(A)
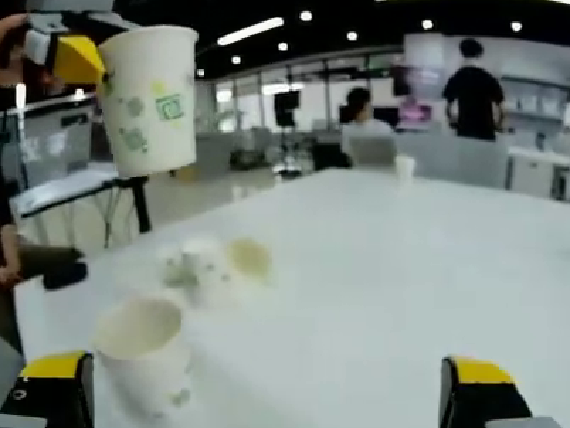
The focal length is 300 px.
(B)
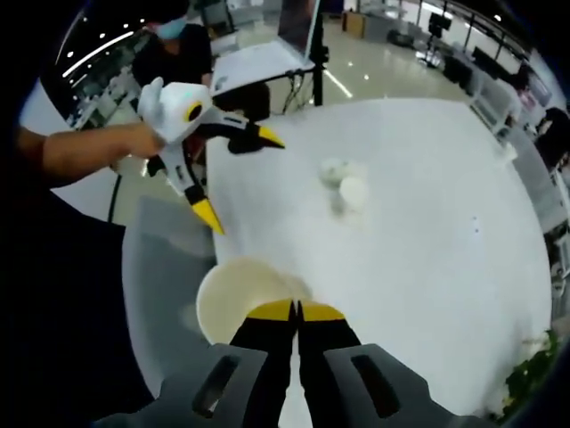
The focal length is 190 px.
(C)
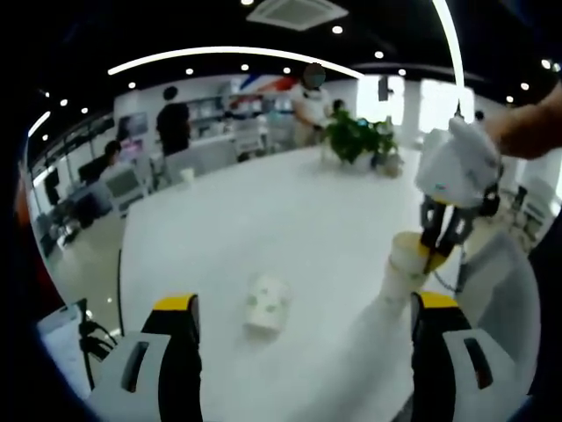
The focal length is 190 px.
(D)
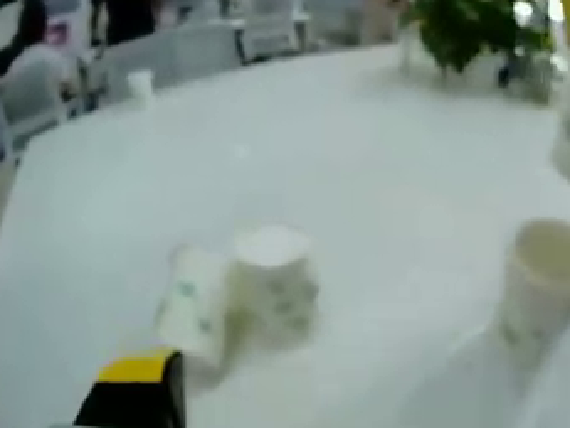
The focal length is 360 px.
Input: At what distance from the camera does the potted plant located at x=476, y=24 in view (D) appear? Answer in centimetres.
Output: Roughly 64 cm.
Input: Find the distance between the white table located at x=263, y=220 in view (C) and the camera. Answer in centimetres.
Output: Roughly 54 cm.
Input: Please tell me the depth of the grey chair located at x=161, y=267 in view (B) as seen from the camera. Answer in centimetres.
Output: Roughly 26 cm.
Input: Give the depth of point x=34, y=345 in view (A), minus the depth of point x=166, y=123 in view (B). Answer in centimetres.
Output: 10 cm.
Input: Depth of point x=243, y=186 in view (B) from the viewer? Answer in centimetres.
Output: Roughly 40 cm.
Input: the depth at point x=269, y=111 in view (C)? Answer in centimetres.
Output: Roughly 463 cm.
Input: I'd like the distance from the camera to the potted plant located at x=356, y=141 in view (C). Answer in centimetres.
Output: Roughly 79 cm.
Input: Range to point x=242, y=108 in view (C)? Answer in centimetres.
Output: Roughly 440 cm.
